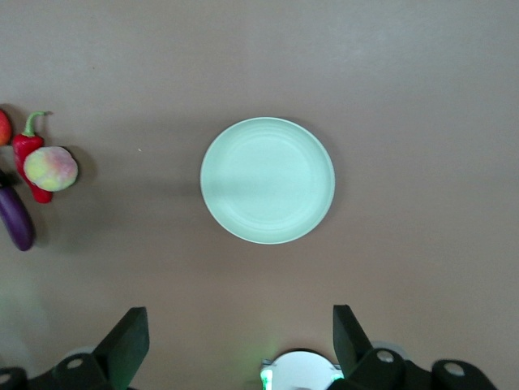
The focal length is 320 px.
Direction check: does moving the pale peach to the green plate seen at (x=268, y=181) mean going left or right in the image?
=> right
Would the green plate seen at (x=268, y=181) be narrow enough to fit between fingers spread 6 inches apart?
=> No.
